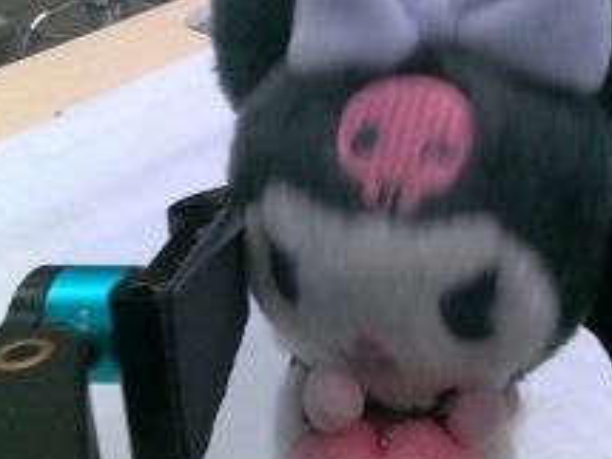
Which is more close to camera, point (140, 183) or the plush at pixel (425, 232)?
plush at pixel (425, 232)
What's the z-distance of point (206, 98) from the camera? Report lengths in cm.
30.4
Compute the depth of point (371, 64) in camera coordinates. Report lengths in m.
0.084
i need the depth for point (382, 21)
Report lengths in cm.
8.3
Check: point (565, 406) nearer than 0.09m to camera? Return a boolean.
false
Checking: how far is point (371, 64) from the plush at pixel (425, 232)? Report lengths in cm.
2.4
